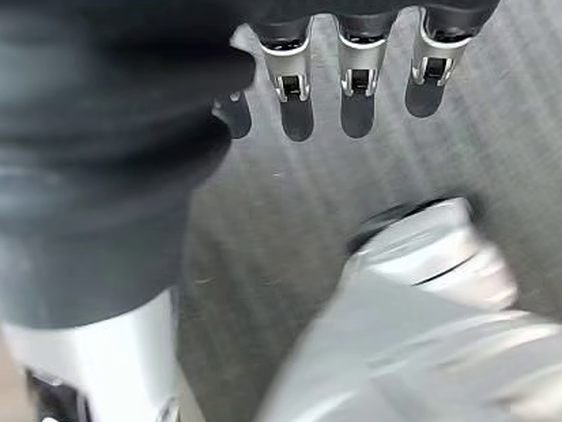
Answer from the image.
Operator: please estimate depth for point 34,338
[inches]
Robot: About 2.8 in
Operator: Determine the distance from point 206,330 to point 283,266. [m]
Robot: About 0.176 m
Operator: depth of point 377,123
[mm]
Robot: About 604 mm
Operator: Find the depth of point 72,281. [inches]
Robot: About 2.6 in
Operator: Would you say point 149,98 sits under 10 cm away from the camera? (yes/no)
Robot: Yes
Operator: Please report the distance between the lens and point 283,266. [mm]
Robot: About 676 mm
